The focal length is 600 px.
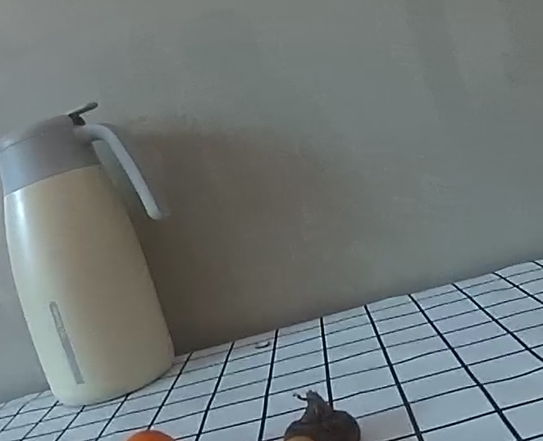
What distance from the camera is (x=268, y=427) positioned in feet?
1.219

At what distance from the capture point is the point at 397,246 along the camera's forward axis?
0.622 m

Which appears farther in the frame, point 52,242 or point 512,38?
point 512,38

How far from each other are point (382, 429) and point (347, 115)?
0.373 metres

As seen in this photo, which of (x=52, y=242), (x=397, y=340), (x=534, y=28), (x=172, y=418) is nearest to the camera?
(x=172, y=418)

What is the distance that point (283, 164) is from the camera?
0.626 metres

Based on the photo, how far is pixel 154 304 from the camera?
1.870 ft

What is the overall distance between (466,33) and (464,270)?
25.4cm

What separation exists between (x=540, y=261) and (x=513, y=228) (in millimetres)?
46

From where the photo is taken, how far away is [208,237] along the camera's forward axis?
2.082ft

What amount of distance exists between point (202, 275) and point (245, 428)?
0.271 meters

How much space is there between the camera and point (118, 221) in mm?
555

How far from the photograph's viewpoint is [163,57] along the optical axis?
0.630 metres

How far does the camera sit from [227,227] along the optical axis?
63.3 centimetres

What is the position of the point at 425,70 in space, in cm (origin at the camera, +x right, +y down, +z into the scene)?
(15.6, -16.0, 61.2)

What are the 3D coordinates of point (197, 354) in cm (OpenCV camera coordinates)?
(-7.5, 13.3, 60.0)

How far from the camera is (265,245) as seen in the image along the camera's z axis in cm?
63.1

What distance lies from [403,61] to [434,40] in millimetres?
41

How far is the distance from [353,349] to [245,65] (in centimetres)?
31.6

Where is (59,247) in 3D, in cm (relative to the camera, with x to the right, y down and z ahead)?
(-18.8, 1.9, 52.2)

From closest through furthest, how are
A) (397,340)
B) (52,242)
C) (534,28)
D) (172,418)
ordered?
1. (172,418)
2. (397,340)
3. (52,242)
4. (534,28)

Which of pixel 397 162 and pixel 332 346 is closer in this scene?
pixel 332 346

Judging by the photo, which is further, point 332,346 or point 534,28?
point 534,28
